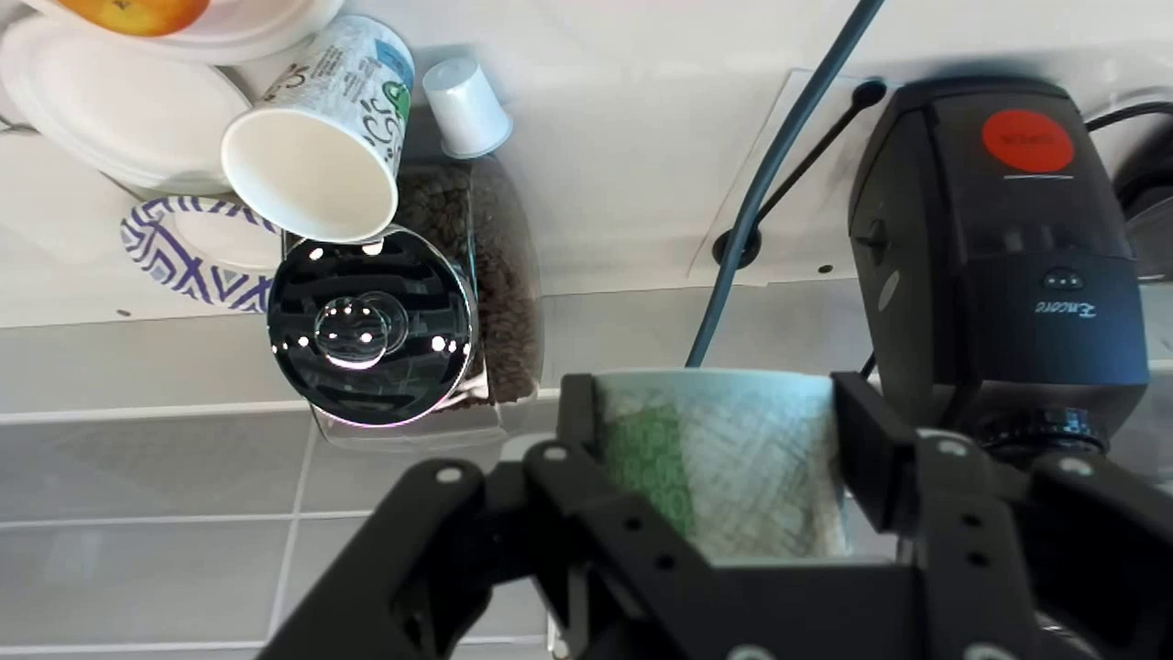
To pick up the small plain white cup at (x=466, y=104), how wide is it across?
Approximately 0.040 meters
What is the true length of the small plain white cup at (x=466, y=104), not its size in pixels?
Approximately 0.061 meters
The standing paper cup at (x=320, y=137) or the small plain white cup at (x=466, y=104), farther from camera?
The small plain white cup
